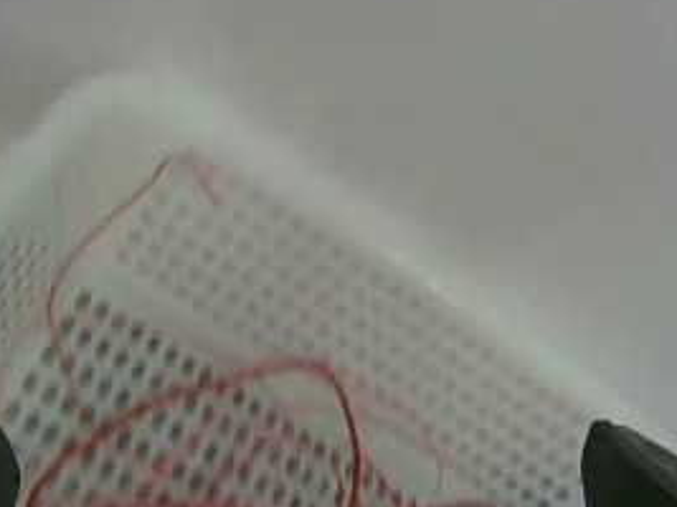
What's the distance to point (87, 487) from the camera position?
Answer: Around 41.4 centimetres.
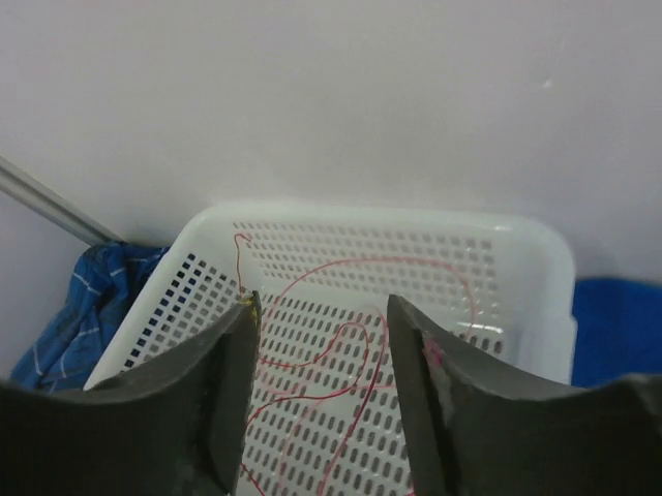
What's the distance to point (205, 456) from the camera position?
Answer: Around 7.6 centimetres.
